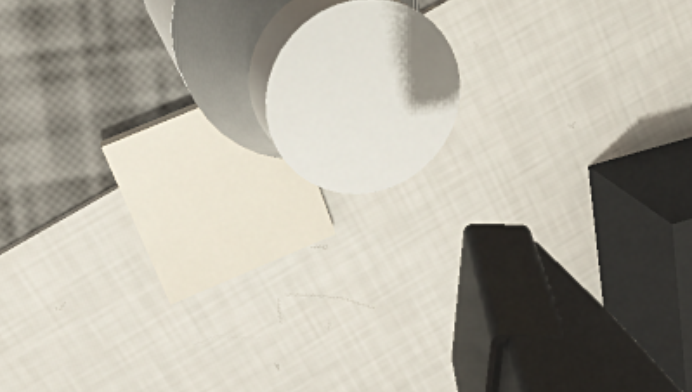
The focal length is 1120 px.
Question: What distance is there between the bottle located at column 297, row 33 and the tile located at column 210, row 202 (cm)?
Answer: Approx. 13.7cm

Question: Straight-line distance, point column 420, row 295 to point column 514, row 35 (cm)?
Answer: Approx. 7.9cm

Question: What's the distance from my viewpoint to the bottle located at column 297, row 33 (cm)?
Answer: Approx. 15.8cm

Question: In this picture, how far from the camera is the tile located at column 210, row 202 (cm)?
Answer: Approx. 29.0cm

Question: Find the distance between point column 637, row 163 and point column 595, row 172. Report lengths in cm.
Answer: Approx. 1.2cm

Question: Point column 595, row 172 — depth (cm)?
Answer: Approx. 31.8cm

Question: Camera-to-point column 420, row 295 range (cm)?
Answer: Approx. 32.2cm

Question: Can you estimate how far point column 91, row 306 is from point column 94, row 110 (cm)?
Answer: Approx. 5.3cm

